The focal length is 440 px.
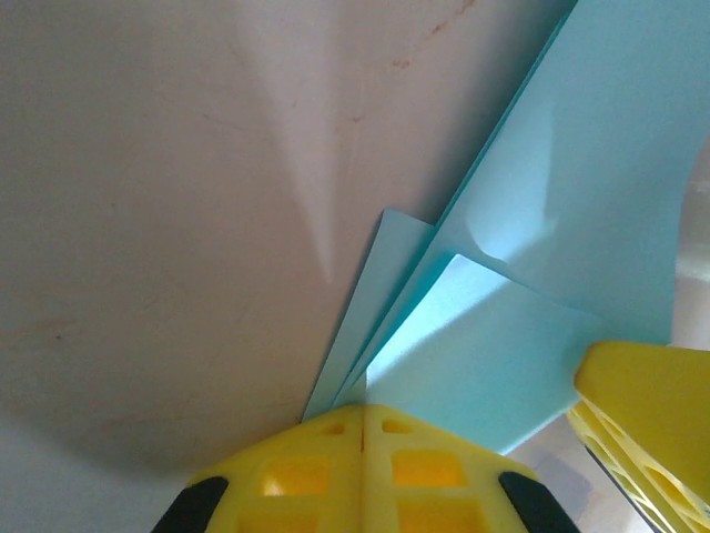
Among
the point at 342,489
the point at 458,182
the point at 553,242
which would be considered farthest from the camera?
the point at 553,242

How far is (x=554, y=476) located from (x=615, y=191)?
121mm

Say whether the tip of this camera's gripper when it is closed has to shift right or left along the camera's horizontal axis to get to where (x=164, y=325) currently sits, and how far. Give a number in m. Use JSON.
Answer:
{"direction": "left", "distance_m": 0.029}

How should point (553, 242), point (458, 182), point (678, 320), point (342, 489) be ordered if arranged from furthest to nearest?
point (678, 320)
point (553, 242)
point (458, 182)
point (342, 489)

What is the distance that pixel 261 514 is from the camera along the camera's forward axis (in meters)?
0.06

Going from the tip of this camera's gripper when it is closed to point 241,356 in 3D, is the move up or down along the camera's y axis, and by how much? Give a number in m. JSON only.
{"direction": "up", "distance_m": 0.020}

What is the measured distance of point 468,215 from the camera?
0.09m

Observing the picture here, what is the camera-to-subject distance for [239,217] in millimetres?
64

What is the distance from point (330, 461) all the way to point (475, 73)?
73mm

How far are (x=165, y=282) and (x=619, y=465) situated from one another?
0.380ft

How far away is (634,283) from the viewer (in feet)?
0.46

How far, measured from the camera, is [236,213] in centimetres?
6.4

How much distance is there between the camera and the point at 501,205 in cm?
9.6

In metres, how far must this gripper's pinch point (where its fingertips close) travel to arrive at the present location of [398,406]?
0.009

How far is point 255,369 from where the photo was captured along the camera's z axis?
7.4 centimetres

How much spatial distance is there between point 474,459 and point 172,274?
53 mm

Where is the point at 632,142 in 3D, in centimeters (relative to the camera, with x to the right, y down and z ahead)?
(7.5, -3.3, 11.7)

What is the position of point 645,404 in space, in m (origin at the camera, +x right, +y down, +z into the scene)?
(0.064, 0.031, 0.096)

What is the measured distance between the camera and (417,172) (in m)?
0.08

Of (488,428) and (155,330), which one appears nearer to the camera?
(155,330)

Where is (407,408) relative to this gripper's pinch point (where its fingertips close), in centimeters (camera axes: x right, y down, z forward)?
(1.0, -0.3, 0.5)

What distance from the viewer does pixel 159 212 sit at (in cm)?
5.7

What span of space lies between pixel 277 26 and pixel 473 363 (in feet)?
0.28

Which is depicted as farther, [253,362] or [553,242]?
[553,242]

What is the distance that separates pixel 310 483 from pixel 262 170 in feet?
0.17

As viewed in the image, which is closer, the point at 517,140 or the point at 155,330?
the point at 155,330

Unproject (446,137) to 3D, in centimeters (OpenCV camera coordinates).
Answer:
(1.7, -2.4, 8.2)
